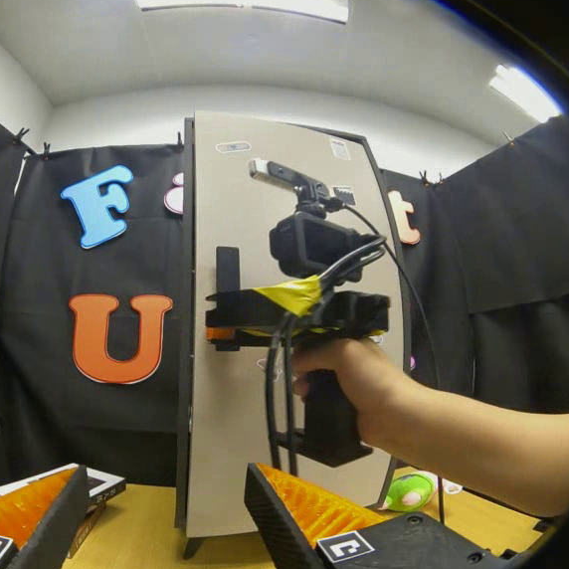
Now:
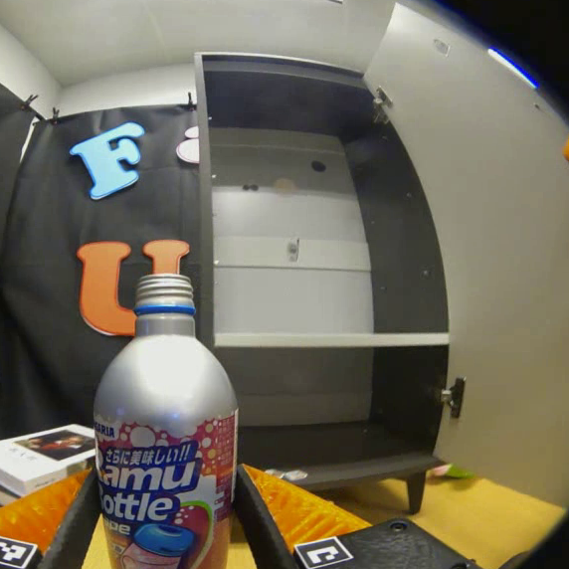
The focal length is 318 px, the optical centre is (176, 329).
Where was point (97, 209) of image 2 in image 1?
[87, 258]
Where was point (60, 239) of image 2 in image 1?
[53, 288]
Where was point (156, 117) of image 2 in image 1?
[145, 159]
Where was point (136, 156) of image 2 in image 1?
[125, 204]
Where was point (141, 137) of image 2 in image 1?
[130, 183]
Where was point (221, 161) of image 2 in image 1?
hidden
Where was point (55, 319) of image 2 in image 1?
[51, 366]
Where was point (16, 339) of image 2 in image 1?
[15, 381]
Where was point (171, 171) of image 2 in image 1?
[158, 221]
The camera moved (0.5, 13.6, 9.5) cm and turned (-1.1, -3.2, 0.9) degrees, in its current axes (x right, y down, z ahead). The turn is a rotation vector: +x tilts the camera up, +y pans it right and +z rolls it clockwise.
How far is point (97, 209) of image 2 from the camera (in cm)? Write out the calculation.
Match in image 1: (87, 258)
Lens distortion: too large to triangulate
Depth by eye ≈ 84.1 cm
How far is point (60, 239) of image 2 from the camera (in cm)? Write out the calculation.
Match in image 1: (53, 288)
Lens distortion: too large to triangulate
Depth by eye ≈ 81.7 cm
